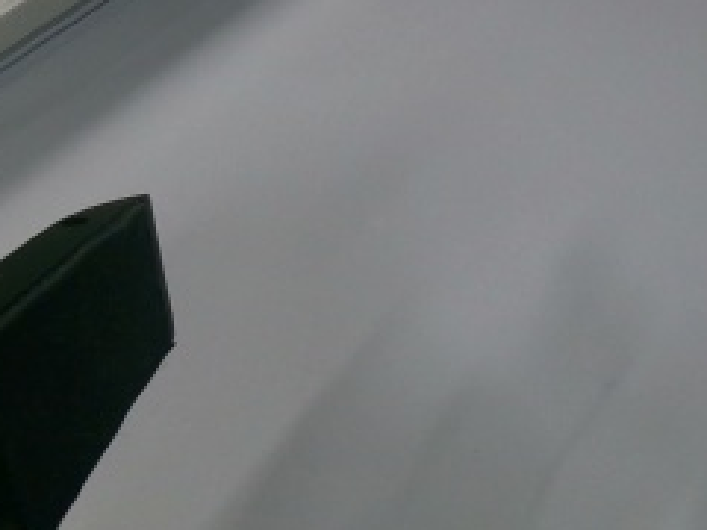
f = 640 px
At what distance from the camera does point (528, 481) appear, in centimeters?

It's 12.6cm away.

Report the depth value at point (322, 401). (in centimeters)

14.0cm.

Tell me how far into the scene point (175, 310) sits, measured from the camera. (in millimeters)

Maybe 156mm.

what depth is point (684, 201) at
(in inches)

Approximately 6.1in.

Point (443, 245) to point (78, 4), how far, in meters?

That's roughly 0.143m.

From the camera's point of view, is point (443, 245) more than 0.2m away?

No

